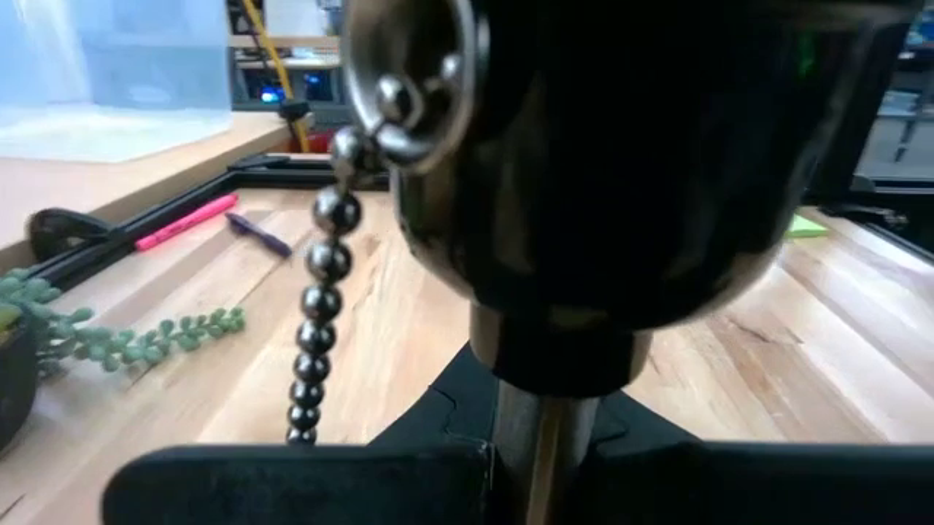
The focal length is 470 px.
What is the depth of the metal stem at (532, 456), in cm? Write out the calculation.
Actual span ~ 1.0 cm
Opposite edges: (498, 450), (579, 464)
Span in pixels = sqrt((579 - 498)**2 + (464 - 450)**2) = 82 px
Depth = focal length * actual span / span in pixels = 470 * 1.0 / 82 = 5.7 cm
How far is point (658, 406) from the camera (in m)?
0.234
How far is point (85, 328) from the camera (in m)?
0.255
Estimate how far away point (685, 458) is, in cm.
4.0
